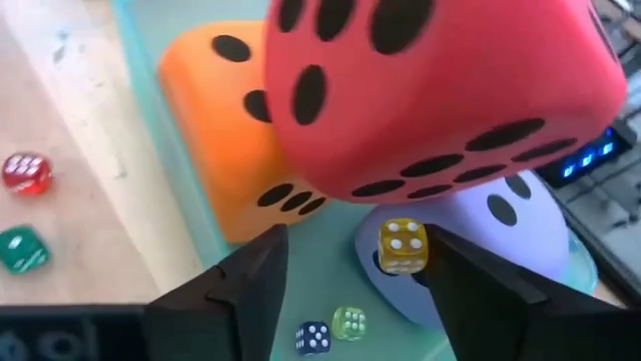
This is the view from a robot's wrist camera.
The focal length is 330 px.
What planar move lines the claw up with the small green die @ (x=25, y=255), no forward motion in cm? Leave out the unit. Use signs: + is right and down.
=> (-13.0, +1.7)
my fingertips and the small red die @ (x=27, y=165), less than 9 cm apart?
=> no
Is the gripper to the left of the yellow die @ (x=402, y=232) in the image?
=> yes
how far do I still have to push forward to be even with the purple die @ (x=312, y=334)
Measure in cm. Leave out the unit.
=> 2.6
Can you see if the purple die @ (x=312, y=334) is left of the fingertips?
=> yes
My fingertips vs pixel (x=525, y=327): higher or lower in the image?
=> higher
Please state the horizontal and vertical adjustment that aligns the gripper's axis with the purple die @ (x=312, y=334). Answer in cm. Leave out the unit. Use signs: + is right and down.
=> (-1.7, +6.9)
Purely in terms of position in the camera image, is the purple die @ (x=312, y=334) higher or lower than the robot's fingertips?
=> lower
